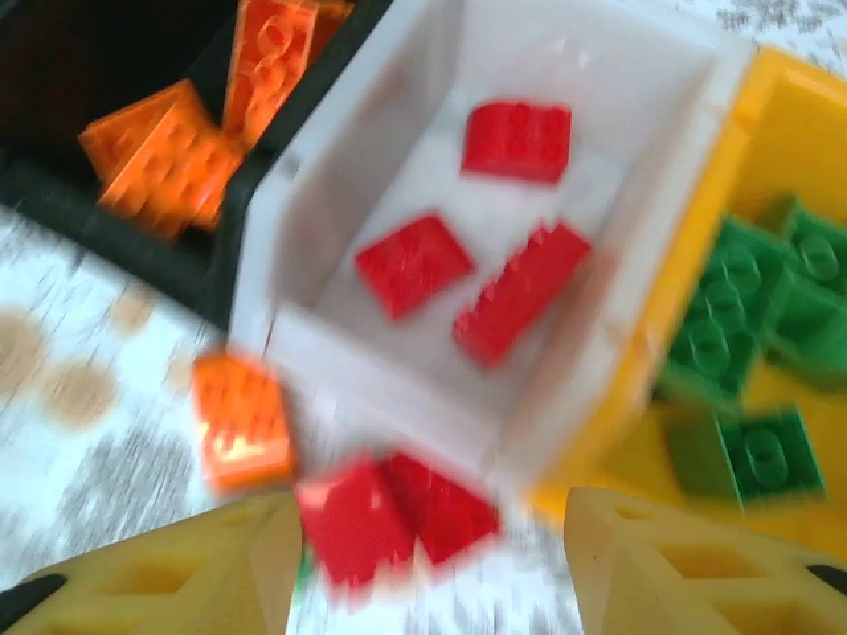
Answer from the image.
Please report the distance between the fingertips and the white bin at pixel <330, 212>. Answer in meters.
About 0.133 metres.
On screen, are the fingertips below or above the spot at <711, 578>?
Above.
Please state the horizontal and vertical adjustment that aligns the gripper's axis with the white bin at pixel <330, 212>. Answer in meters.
0.037 metres to the left, then 0.025 metres up.
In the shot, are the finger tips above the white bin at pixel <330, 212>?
No.
